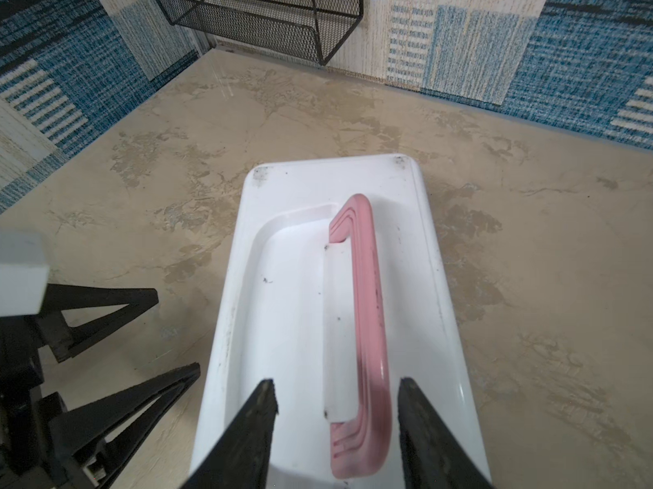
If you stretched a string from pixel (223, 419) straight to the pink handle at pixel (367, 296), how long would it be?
9.4 cm

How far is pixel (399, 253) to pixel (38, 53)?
63.3 cm

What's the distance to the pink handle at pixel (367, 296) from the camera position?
12.5 cm

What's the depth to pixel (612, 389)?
22.7 cm

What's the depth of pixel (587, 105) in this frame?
36.8 cm

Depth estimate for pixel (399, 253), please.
17.0 cm

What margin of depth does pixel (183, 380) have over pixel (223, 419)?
5.7 cm

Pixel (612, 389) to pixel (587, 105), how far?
35.2 cm

